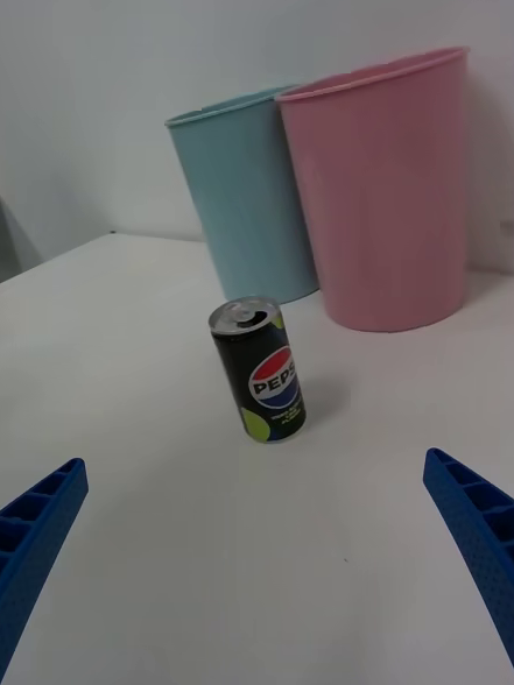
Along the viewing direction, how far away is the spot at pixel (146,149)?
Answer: The spot at pixel (146,149) lies at roughly 80.8 cm from the camera.
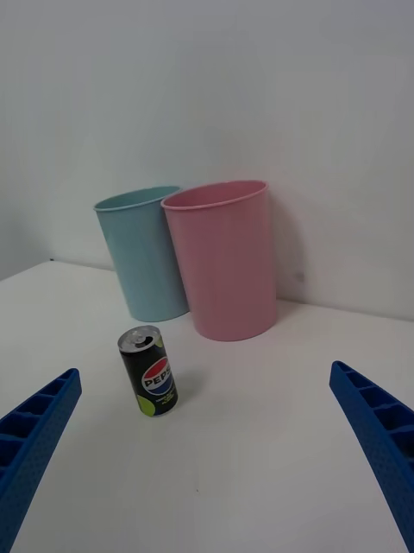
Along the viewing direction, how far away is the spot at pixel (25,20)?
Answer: The spot at pixel (25,20) lies at roughly 71.9 cm from the camera.
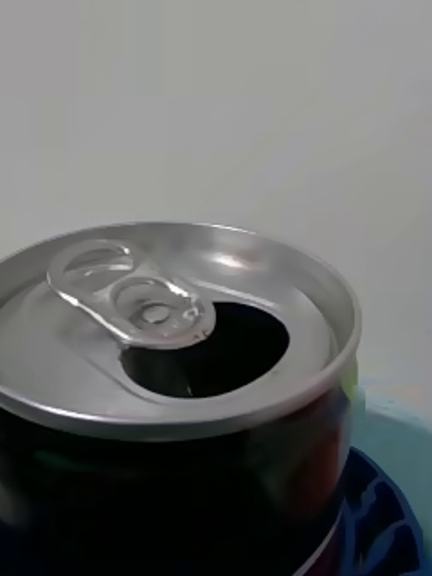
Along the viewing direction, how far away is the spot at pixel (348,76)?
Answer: The spot at pixel (348,76) lies at roughly 31.9 cm from the camera.
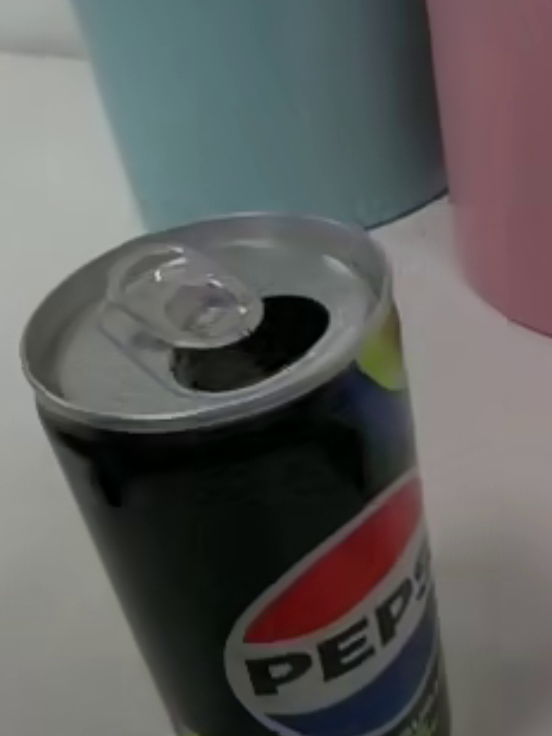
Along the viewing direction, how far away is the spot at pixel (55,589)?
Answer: The spot at pixel (55,589) lies at roughly 23.4 cm from the camera.
